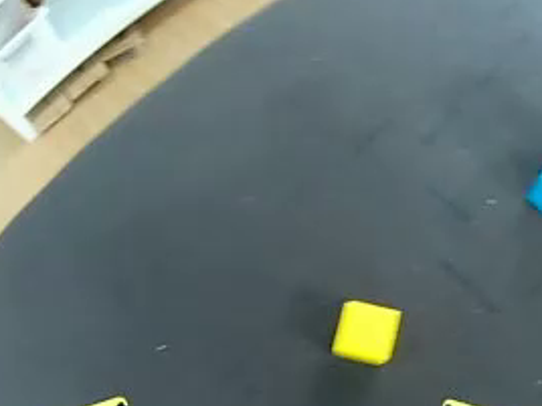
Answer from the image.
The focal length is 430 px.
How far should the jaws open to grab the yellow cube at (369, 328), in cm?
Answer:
3.4 cm wide.
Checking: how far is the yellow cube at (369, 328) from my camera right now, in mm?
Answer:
Around 237 mm.
